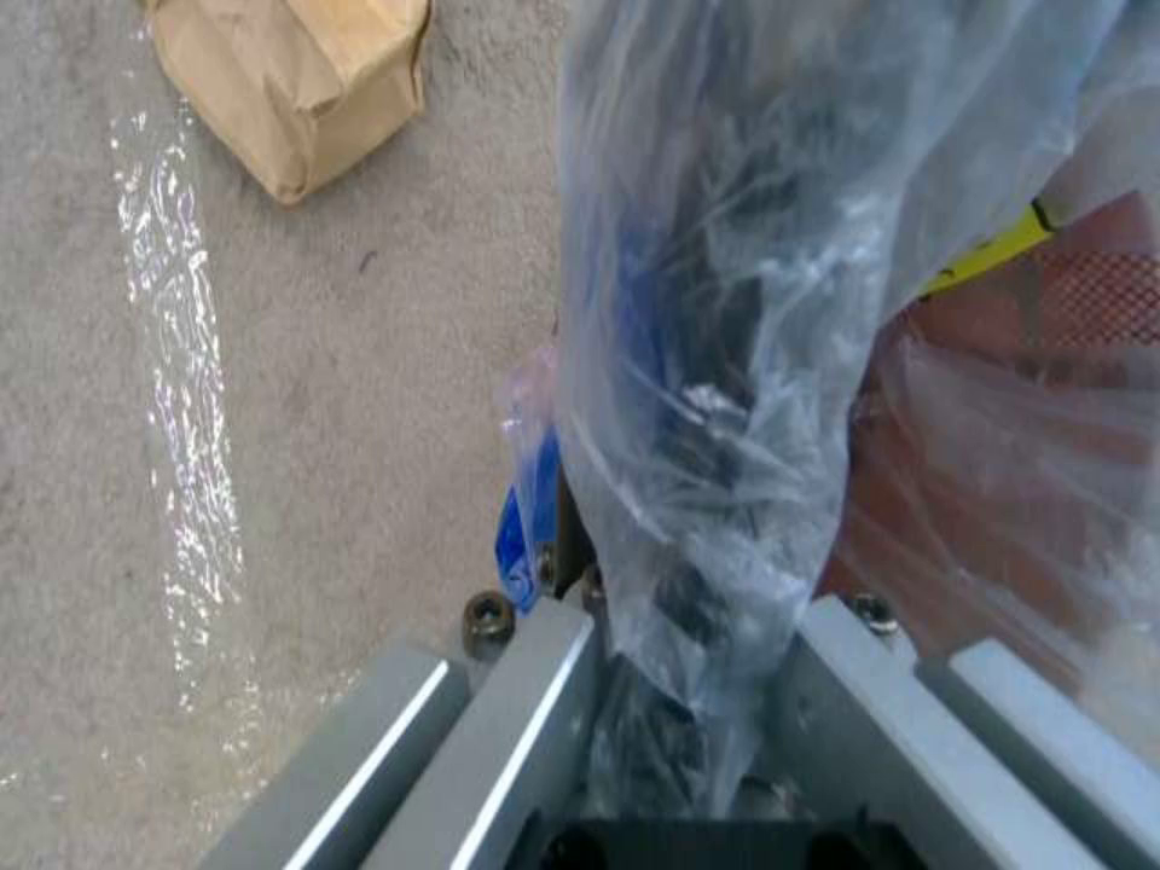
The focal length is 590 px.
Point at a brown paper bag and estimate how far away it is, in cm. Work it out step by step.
Position in the image: (303, 86)
Edges: (191, 102), (422, 102)
Apparent size = 422 - 191 = 231 px
True size ≈ 12.2 cm
Depth = focal length · true size / apparent size = 590 · 12.2 / 231 = 31.2 cm
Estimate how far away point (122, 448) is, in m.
0.331
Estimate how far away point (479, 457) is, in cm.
39.1
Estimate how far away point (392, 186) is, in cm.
36.6
